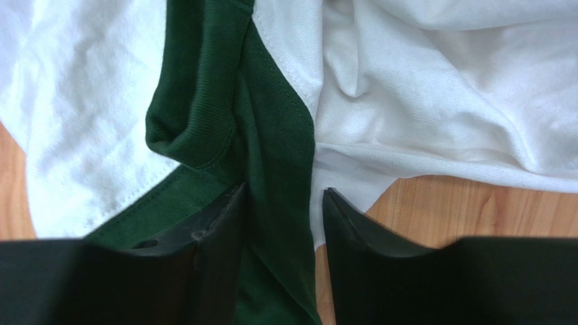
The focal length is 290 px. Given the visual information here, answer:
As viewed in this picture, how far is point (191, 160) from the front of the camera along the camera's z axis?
144 millimetres

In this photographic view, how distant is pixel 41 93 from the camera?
0.146m

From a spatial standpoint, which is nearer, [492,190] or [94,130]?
[94,130]

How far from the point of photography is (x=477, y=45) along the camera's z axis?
15.1cm

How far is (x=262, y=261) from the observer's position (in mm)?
162

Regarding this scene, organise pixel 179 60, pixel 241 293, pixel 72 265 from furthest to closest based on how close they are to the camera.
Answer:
1. pixel 241 293
2. pixel 179 60
3. pixel 72 265

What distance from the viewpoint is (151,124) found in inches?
5.61

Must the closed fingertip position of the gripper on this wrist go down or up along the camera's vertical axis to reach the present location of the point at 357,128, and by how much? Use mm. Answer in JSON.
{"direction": "up", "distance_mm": 35}

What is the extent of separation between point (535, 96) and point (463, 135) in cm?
4.2

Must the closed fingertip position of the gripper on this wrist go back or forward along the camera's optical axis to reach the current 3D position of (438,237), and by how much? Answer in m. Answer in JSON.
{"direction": "forward", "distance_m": 0.028}

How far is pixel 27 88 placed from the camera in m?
0.145

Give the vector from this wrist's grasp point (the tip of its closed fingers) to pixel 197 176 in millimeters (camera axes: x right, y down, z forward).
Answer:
(-46, -9, 4)

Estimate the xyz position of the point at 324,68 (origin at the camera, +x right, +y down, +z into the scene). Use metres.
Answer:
(0.020, -0.048, 0.149)

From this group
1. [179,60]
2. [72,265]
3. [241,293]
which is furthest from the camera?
[241,293]

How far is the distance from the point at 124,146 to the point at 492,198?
0.701 feet

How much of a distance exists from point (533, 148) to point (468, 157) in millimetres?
32

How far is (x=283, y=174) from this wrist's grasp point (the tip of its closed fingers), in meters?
0.011

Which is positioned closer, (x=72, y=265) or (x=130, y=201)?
(x=72, y=265)

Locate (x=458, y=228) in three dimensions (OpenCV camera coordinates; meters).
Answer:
(0.106, 0.041, 0.177)

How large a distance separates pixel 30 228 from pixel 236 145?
0.125m

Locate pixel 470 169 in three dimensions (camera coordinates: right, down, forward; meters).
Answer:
(0.101, 0.004, 0.158)

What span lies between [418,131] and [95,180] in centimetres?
17.5

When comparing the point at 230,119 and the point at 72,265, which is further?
the point at 230,119

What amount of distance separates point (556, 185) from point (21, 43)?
0.290 meters

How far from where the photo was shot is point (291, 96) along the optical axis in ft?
0.473

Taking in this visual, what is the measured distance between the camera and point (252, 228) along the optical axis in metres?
0.155

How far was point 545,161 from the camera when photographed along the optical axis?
0.156 m
